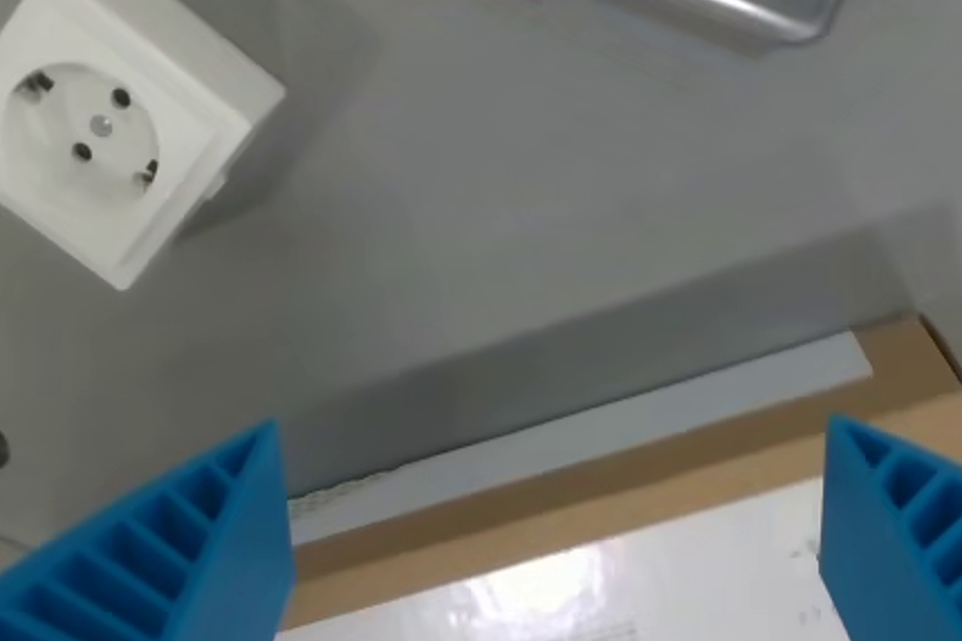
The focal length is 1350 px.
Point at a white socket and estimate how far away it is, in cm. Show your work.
Pixel: (106, 113)
Opposite edges: (27, 222), (183, 7)
Span in pixels = sqrt((183 - 27)**2 + (222 - 7)**2) = 266 px
Actual span ~ 7.3 cm
Distance from the camera = focal length * actual span / span in pixels = 1350 * 7.3 / 266 = 37.0 cm
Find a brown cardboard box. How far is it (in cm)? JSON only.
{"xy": [754, 453], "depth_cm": 37.6}
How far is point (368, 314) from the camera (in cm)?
42.2
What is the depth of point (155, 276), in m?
0.417
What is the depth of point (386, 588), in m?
0.394
